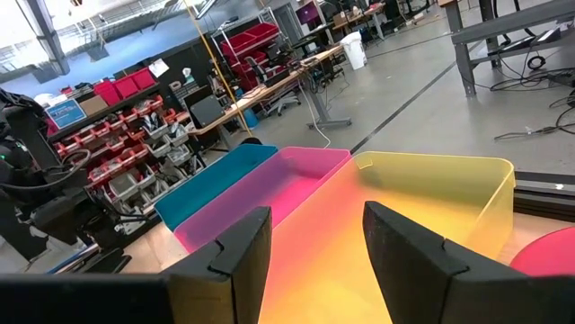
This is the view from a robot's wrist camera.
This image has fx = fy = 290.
Prompt: how far left-right is the yellow bin seen at (450,192) relative to the hand
Report lengths in centimeters.
Response: Right by 17.5 centimeters

Prompt: how far forward must the claw go to be level with the yellow bin seen at (450,192)
Report lengths in centimeters.
Response: 20.2 centimeters

